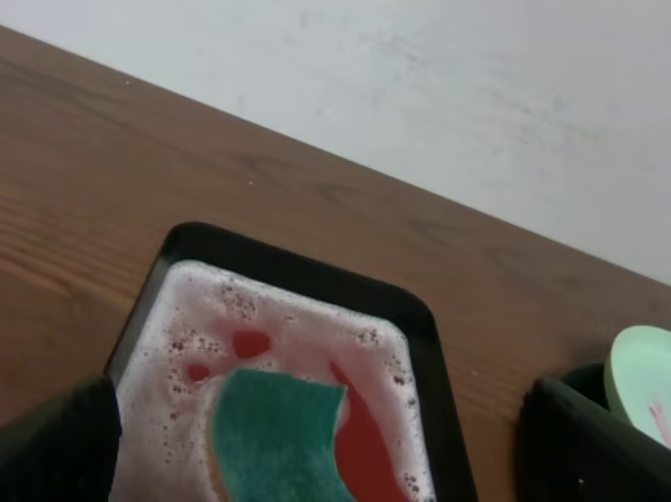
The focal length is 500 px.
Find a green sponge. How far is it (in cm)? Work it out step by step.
Position in the image: (275, 416)
Opposite edges: (212, 435), (333, 435)
Size in pixels = 333 - 212 = 121 px
Real size ~ 6.0 cm
Distance from the camera = focal length * real size / size in pixels = 500 * 6.0 / 121 = 24.8 cm
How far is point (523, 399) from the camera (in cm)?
37.5
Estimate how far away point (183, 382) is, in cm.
26.4
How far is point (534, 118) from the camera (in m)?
0.58
